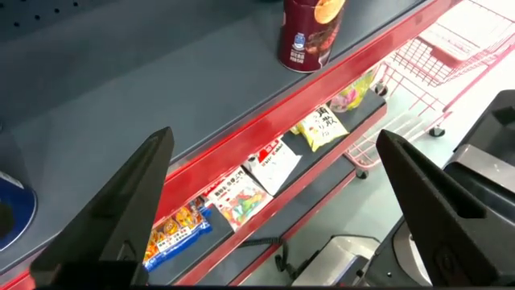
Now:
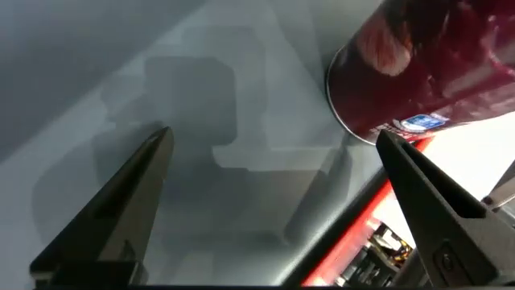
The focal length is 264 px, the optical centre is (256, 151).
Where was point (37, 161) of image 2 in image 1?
[160, 62]
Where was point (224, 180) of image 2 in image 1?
[235, 72]
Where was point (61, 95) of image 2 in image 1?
[174, 44]
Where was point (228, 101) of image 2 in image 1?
[241, 49]
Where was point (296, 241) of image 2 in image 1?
[264, 93]
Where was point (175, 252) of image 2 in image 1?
[210, 93]
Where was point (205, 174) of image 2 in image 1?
[227, 70]
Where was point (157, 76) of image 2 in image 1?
[212, 40]
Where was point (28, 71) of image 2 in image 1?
[163, 36]
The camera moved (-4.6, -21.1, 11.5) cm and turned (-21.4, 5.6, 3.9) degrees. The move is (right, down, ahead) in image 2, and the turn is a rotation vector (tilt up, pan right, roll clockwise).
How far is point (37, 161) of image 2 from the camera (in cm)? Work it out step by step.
In image 1: (160, 62)
Lens distortion: small
With the camera's turn undone = (160, 62) rotated by (21.4, -5.6, -3.9) degrees = (90, -69)
Shift in y = -69 - 161 = -230 px
Pixels from centre = -69 - 151 = -220 px
Depth = (focal length * move down - pixels from centre * move ahead) / shift = (264 * (-21.1) - (-220) * 11.5) / (-230) = (-5570.4 - (-2530)) / (-230) = -3040.4 / (-230) = 13.2 cm
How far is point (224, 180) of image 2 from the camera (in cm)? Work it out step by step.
In image 1: (235, 72)
Lens distortion: small
With the camera's turn undone = (235, 72) rotated by (21.4, -5.6, -3.9) degrees = (190, -55)
Shift in y = -55 - 180 = -235 px
Pixels from centre = -55 - 151 = -206 px
Depth = (focal length * move down - pixels from centre * move ahead) / shift = (264 * (-21.1) - (-206) * 11.5) / (-235) = (-5570.4 - (-2369)) / (-235) = -3201.4 / (-235) = 13.6 cm
